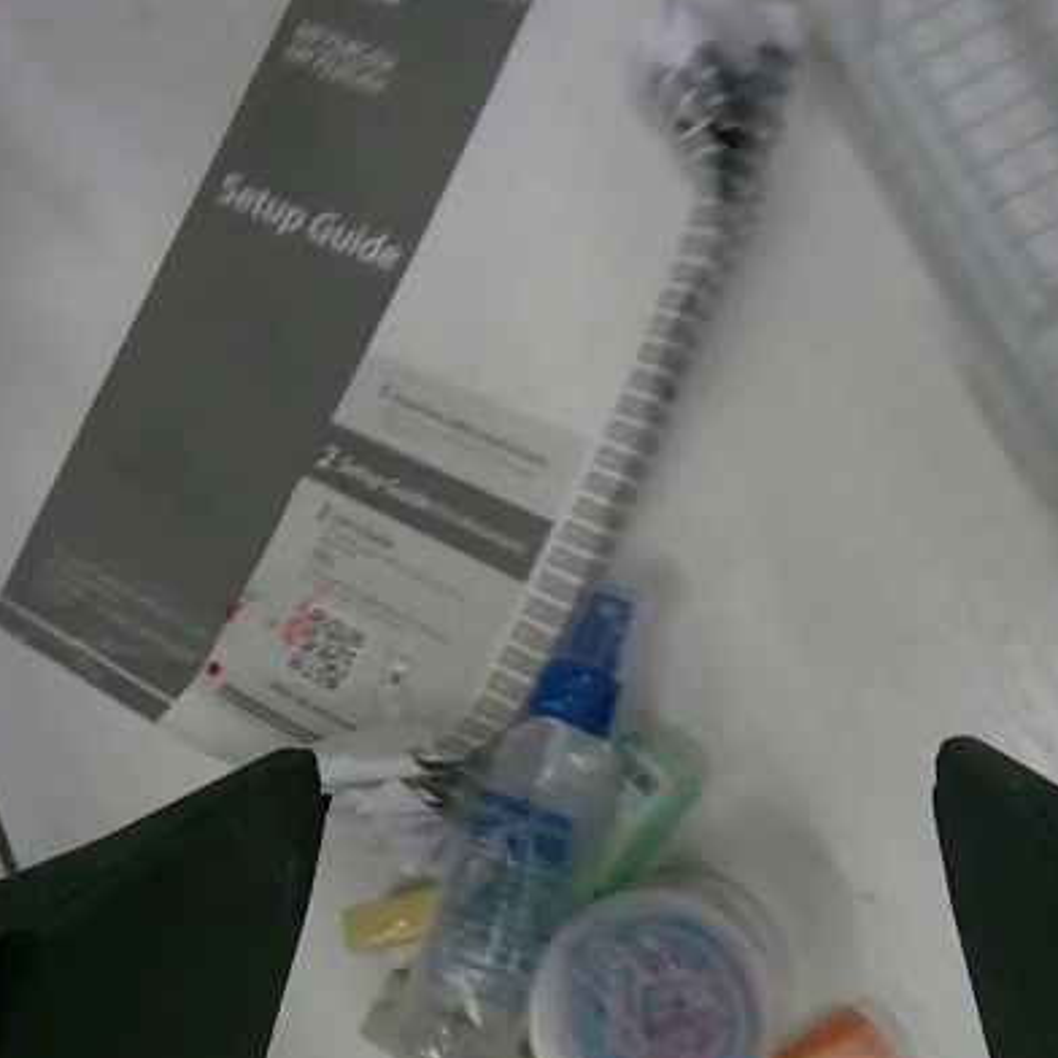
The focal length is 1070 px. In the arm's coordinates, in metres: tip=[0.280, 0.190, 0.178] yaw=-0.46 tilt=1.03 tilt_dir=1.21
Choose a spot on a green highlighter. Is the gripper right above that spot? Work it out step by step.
Green highlighter: at (662, 786)
Spot straight below the gripper: (738, 781)
Error right in the image ≈ -0.019 m
Error up in the image ≈ -0.002 m
Image right, in the arm's axes = (cos(yaw), sin(yaw)) = (cos(-0.46), sin(-0.46)) = (0.896, -0.444)
Image up, in the arm's axes = (-sin(yaw), cos(yaw)) = (0.444, 0.896)
Move = error right × image right + error up × image up = -0.019 × (0.896, -0.444) + (-0.002) × (0.444, 0.896) = (-0.018, 0.007) m
New position = tip + move = (0.280, 0.190) + (-0.018, 0.007) = (0.262, 0.197) m
Distance to move = √((-0.018)² + 0.007²) = 0.019 m
Lined up (within 0.02 m)? 0.019 < 0.02, so yes
